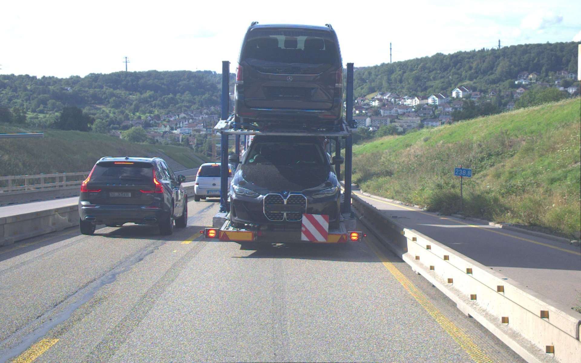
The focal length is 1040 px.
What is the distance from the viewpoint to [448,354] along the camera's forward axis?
8.18 metres

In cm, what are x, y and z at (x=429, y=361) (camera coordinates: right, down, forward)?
(110, 142, 806)

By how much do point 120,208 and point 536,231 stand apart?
30.5ft

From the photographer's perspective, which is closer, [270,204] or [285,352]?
[285,352]

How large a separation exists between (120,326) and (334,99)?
824 cm

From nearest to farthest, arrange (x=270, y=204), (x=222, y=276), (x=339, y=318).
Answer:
(x=339, y=318) → (x=222, y=276) → (x=270, y=204)

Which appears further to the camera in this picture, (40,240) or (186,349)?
(40,240)

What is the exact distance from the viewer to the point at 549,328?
7636 millimetres

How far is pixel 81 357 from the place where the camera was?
8.03m

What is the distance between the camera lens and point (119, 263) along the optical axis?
15334mm

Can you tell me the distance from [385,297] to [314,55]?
598 cm

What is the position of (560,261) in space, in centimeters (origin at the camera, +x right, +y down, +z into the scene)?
(434, 133, 1656)

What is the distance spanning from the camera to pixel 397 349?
28.0ft

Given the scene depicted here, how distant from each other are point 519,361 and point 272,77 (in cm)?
961

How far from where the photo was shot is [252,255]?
55.3 feet

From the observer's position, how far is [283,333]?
30.3 ft

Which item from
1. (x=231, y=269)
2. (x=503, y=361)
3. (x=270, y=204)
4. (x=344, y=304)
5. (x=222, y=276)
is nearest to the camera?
(x=503, y=361)

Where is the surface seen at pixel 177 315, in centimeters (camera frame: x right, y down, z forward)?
(-110, 136, 1030)

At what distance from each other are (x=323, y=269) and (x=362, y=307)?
161 inches

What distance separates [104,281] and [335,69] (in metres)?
5.67

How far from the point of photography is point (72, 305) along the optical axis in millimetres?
10836

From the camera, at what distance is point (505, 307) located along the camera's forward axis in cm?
914

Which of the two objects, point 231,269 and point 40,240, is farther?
point 40,240
